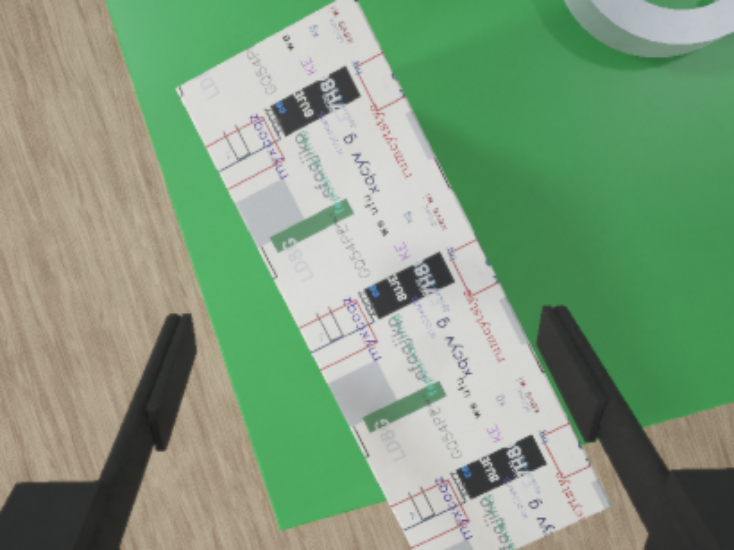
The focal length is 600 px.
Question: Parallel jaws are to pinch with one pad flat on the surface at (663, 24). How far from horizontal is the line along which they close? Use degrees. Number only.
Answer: 90

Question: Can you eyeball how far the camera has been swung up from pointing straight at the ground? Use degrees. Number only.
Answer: 5

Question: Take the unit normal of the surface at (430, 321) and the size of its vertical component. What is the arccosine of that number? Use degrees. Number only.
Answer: 0

